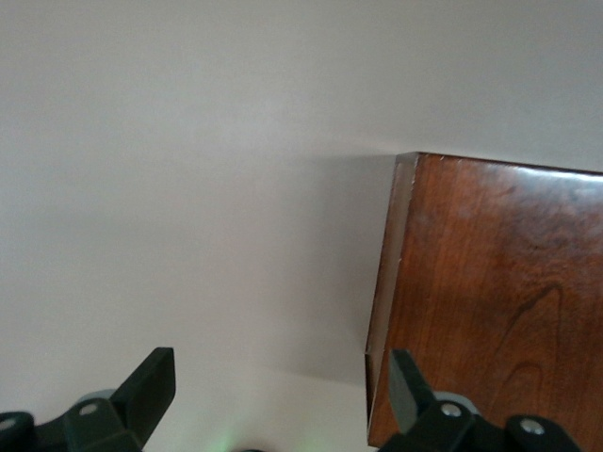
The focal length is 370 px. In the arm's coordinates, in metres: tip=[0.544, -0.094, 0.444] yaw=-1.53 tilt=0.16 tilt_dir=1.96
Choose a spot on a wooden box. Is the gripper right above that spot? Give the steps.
Wooden box: at (488, 291)
Where the gripper would land: (338, 229)
Error right in the picture: about 0.168 m
Error up in the picture: about -0.035 m
Picture right, in the arm's axes = (cos(yaw), sin(yaw)) = (cos(-1.53), sin(-1.53)) = (0.041, -0.999)
Picture up, in the arm's axes = (-sin(yaw), cos(yaw)) = (0.999, 0.041)
Move = error right * picture right + error up * picture up = 0.168 * (0.041, -0.999) + (-0.035) * (0.999, 0.041) = (-0.028, -0.169) m
Goal = tip + move = (0.544, -0.094) + (-0.028, -0.169) = (0.516, -0.263) m
Distance to move = sqrt((-0.028)^2 + (-0.169)^2) = 0.171 m
Lined up (within 0.02 m)? 0.171 >= 0.02, so no
